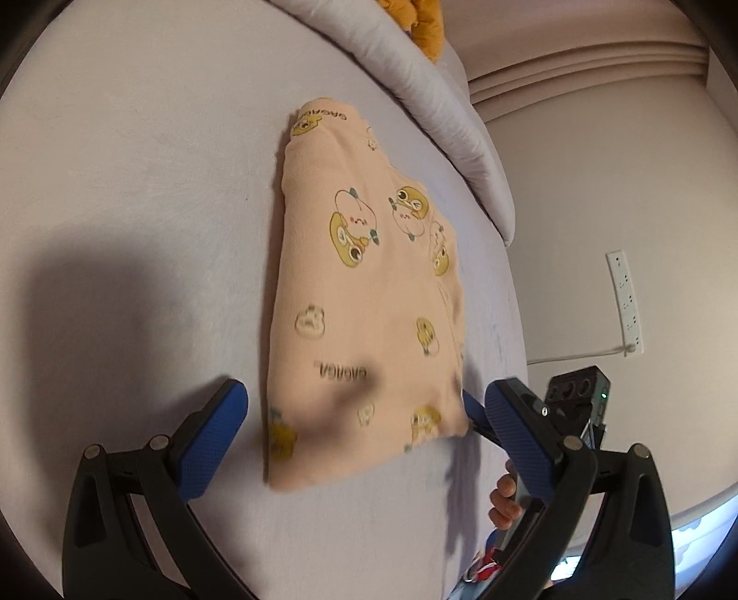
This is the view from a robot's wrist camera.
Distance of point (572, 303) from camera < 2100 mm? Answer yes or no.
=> Yes.
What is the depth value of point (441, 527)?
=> That's 210 mm.
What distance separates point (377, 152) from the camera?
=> 194 mm or so.
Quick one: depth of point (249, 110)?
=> It's about 144 mm away.
